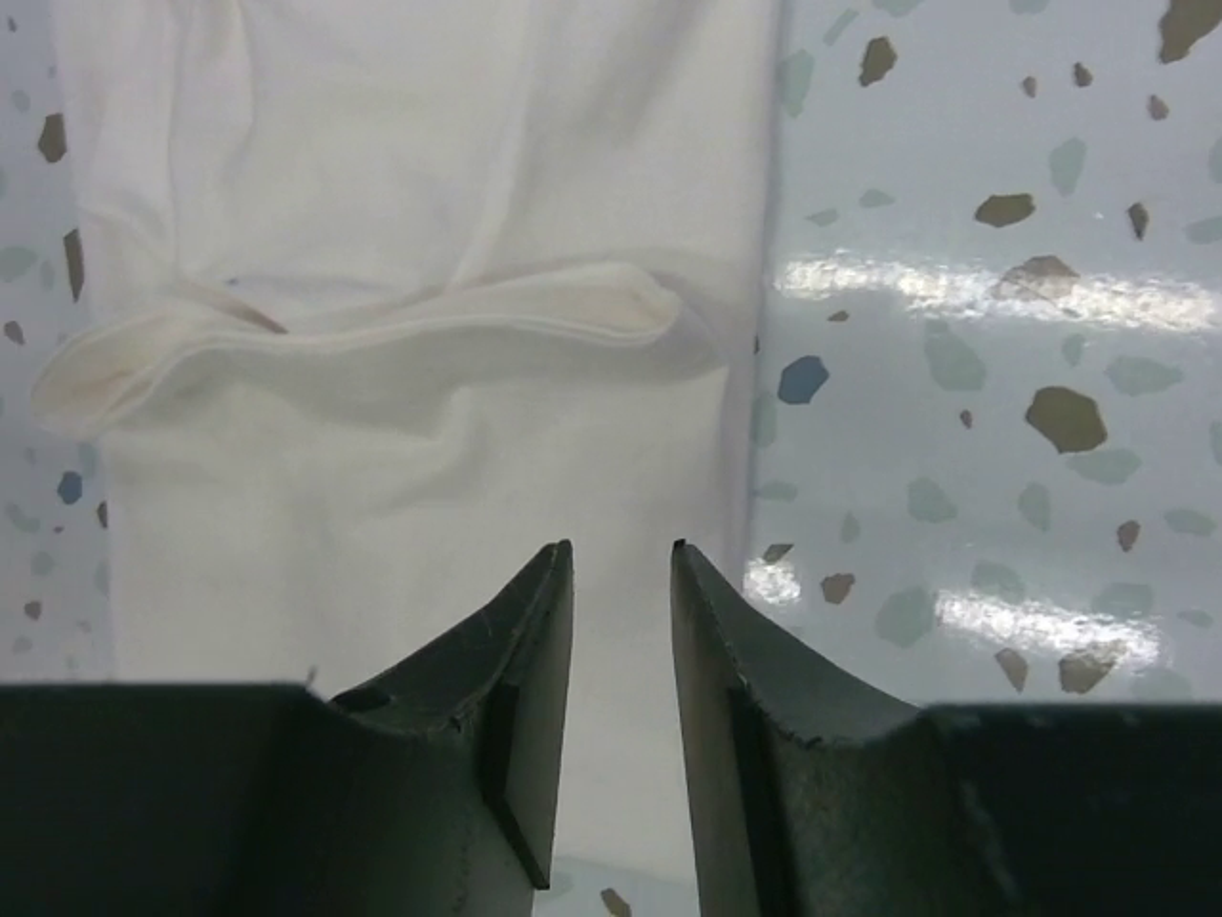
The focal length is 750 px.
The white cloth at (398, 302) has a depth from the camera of 24.9 centimetres.
